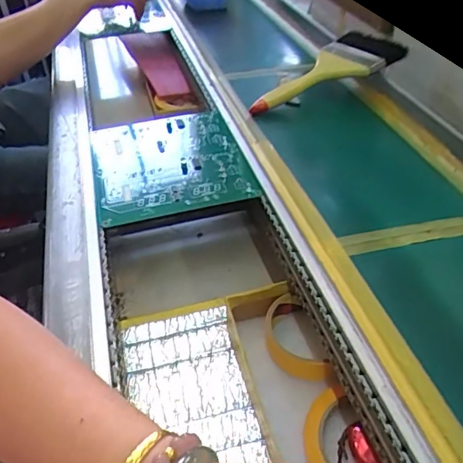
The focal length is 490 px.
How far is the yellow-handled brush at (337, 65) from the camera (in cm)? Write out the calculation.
Edges: (249, 112), (400, 44)
Real size across the line of sight: about 21.4 cm
Apparent size = sqrt((400 - 249)^2 + (112 - 44)^2) = 166 px
Depth = focal length * real size / apparent size = 490 * 21.4 / 166 = 63.2 cm
